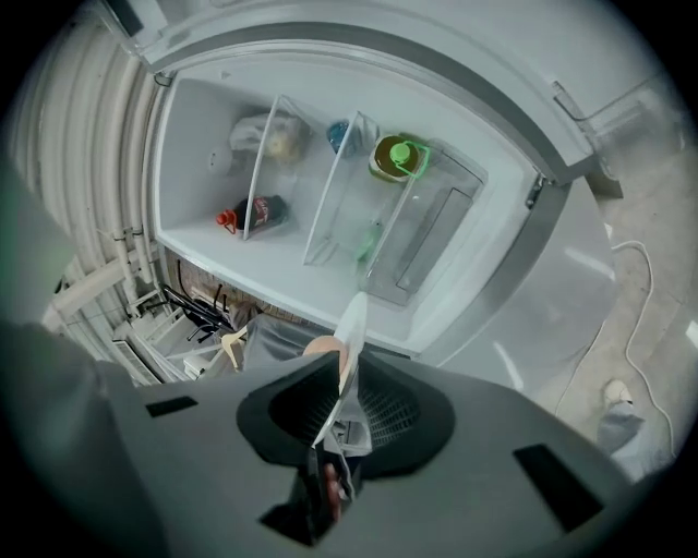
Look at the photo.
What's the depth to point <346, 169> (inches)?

22.3

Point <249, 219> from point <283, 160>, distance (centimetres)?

25.6

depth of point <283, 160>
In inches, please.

19.2

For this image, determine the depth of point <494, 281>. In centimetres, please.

22.8

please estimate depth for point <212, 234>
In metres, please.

0.397

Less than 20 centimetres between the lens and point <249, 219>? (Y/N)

N

